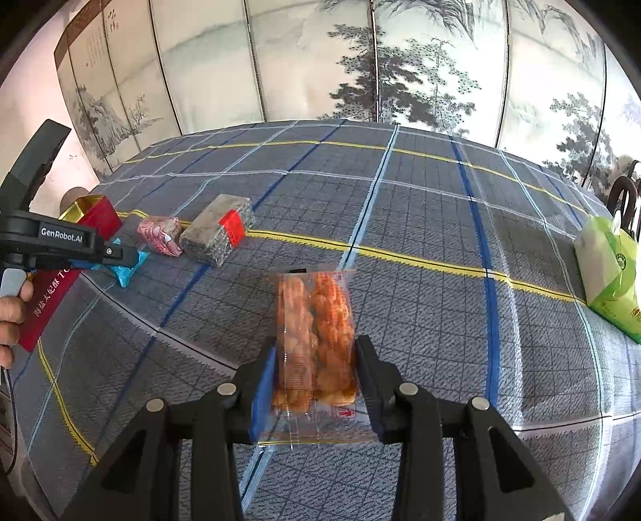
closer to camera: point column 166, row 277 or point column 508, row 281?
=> point column 508, row 281
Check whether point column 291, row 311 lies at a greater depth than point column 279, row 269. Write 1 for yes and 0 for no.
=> 0
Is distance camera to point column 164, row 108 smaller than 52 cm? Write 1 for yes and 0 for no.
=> 0
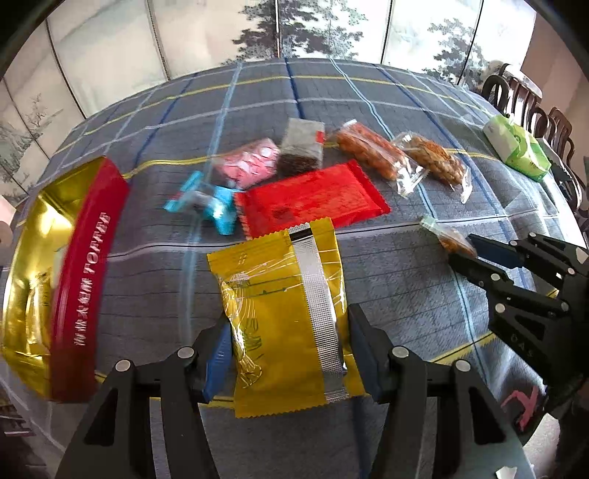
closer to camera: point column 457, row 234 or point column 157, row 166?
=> point column 457, row 234
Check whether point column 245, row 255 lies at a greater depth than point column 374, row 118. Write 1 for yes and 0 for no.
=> 0
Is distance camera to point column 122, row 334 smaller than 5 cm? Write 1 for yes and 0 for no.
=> 0
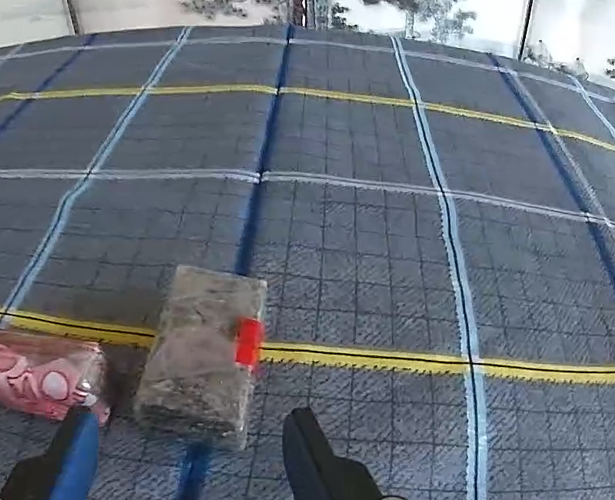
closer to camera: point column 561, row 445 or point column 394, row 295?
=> point column 561, row 445
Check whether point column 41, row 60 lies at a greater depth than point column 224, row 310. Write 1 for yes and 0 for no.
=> 1
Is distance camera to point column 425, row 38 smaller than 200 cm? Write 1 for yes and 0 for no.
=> 1
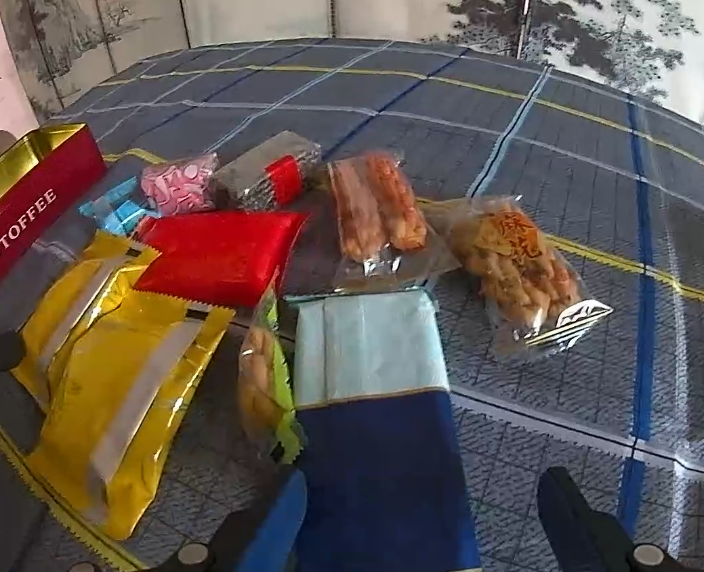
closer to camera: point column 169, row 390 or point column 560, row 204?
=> point column 169, row 390
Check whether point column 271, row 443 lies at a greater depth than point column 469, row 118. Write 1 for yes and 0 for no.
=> 0
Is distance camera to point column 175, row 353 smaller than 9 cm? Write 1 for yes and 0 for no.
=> 0
